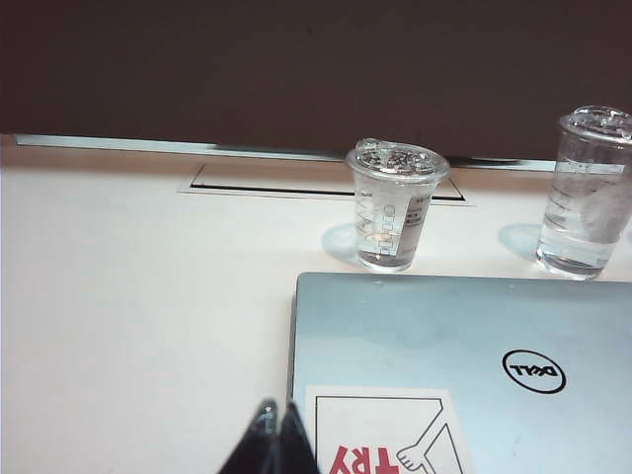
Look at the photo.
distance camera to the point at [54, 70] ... 65 centimetres.
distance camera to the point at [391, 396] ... 28 centimetres.
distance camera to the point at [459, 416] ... 27 centimetres.
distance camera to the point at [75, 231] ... 48 centimetres.
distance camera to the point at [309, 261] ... 45 centimetres.
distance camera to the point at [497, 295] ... 38 centimetres.
